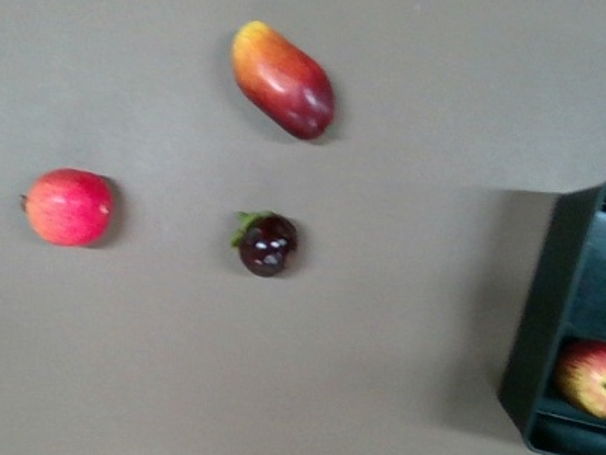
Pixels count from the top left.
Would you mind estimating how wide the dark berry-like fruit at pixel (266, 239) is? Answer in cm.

5.8 cm

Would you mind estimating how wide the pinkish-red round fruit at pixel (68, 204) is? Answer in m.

0.082 m

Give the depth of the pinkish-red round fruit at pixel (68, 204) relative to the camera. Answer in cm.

54.2 cm

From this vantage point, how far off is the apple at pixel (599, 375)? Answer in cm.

52.9 cm

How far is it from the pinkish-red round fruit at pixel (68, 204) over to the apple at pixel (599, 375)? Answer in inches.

20.1 in

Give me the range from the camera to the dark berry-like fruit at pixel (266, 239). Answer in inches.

21.7 in

